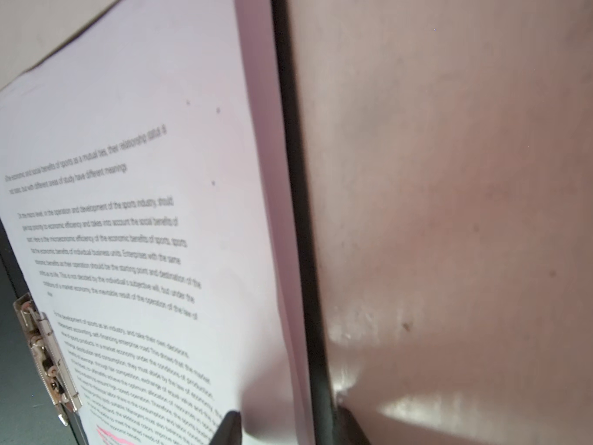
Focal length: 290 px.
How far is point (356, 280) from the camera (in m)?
0.078
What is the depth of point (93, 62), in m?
0.096
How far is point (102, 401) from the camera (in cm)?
18.6
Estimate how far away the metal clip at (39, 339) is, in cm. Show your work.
Physical size: about 8.9 cm
Endpoints: (22, 296), (69, 410)
Size in the image = sqrt((69 - 22)^2 + (410 - 296)^2) = 123 px
Depth = focal length * physical size / size in the image = 290 * 8.9 / 123 = 21.0 cm
